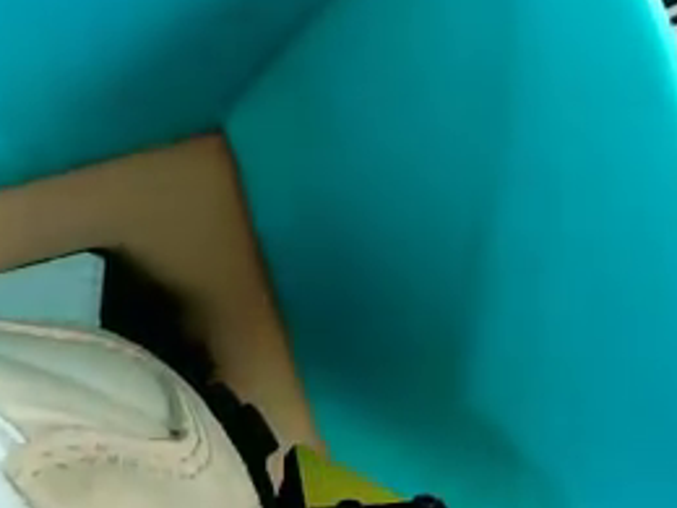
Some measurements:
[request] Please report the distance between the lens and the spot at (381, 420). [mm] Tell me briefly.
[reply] Seen from the camera, the spot at (381, 420) lies at a depth of 133 mm.
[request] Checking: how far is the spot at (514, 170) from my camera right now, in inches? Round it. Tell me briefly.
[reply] From the lens, the spot at (514, 170) is about 3 in away.
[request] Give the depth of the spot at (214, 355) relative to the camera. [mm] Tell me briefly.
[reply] The z-distance from the camera to the spot at (214, 355) is 159 mm.
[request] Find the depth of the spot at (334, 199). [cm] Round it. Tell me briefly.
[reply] The distance between the lens and the spot at (334, 199) is 12 cm.
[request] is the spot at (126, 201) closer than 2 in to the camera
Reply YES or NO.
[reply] NO
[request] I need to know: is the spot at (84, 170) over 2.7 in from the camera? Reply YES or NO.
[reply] YES
